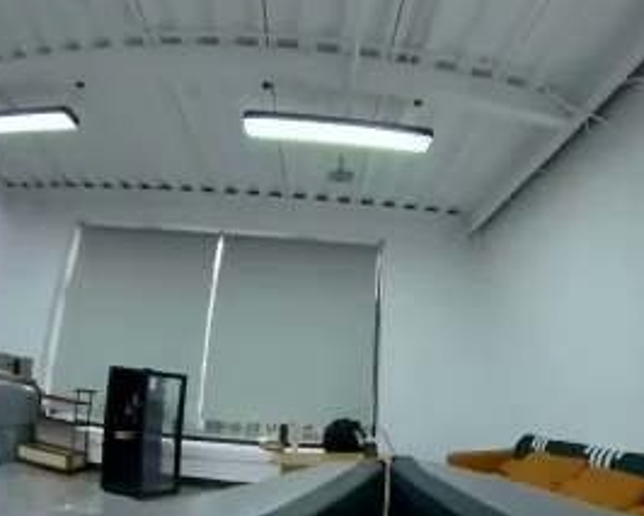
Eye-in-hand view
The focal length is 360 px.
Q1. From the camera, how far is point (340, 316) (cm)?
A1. It's roughly 369.0 centimeters from the lens.

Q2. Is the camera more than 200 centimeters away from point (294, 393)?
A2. yes

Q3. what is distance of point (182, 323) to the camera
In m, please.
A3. Roughly 3.666 meters from the viewpoint.

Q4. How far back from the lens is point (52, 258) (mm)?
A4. 3808 millimeters from the camera.

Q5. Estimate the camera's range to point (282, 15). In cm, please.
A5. Estimated at 183.5 centimeters.

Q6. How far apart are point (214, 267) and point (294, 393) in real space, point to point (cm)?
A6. It comes to 152.2 centimeters.

